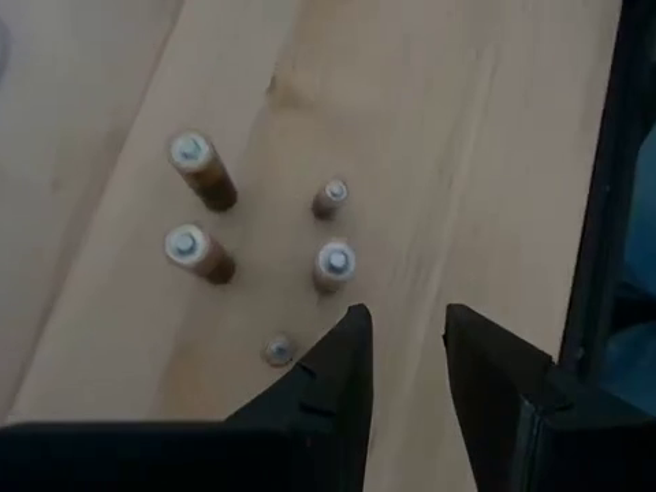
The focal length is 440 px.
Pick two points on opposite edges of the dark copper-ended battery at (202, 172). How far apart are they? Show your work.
Real size ≈ 1.3 cm
Edge pixels: (189, 183), (220, 159)
Size in the image = √((220 - 189)² + (183 - 159)²) = 39 px
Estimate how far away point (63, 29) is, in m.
0.18
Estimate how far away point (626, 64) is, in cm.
21.1
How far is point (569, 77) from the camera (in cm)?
20.8
